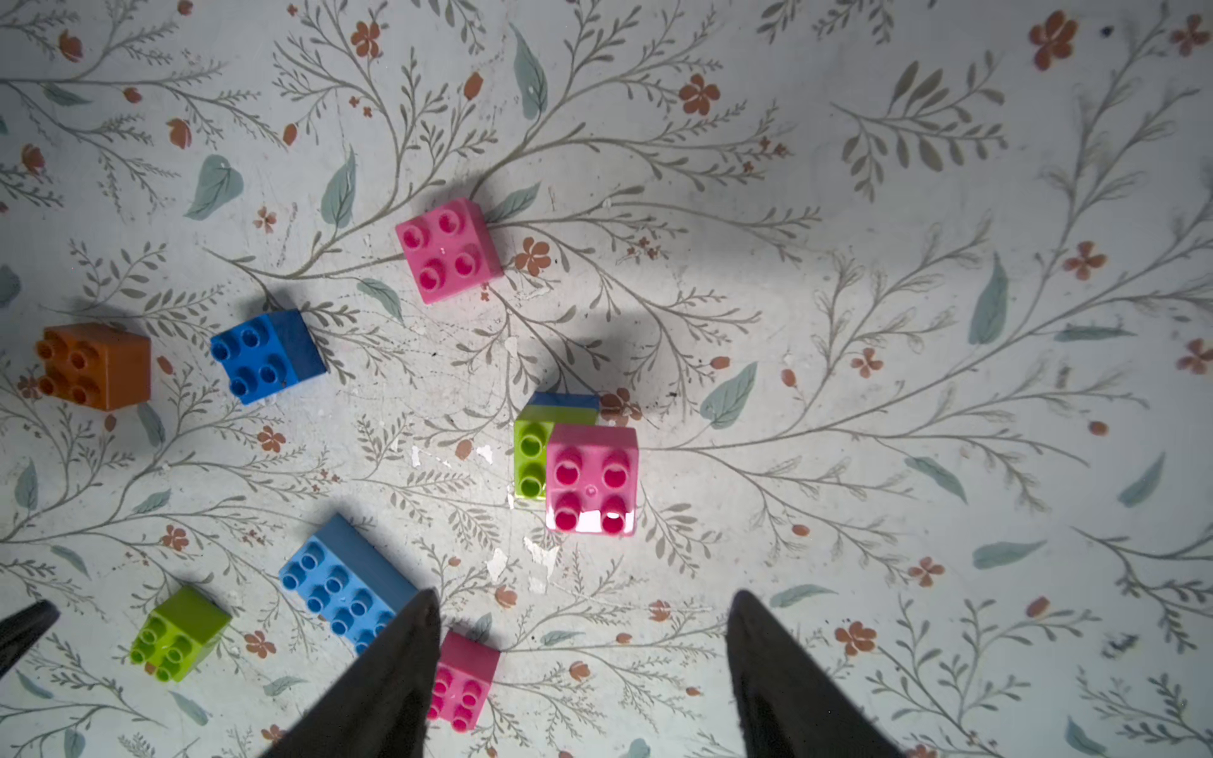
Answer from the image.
Which direction should a lid resting on the pink brick at column 465, row 672 be shifted in the image to cover the lime green brick at column 179, row 635 instead, left or right?
left
With a horizontal ruler's zero at the left edge of the photo, which has the smaller reading, the pink square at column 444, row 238 or the orange brick at column 95, row 359?
the orange brick
If the pink square is towed to the left on screen, is it being pulled toward the lime green brick at column 179, row 635?
yes
If the orange brick at column 95, row 359 stays put and the pink brick at column 465, row 672 is nudged sideways toward it, is the pink brick at column 465, row 672 nudged left or right?
left
If you slide a card upward over the picture from the bottom, which of the lime green brick at column 179, row 635 or the pink square disappears sooner?
the lime green brick
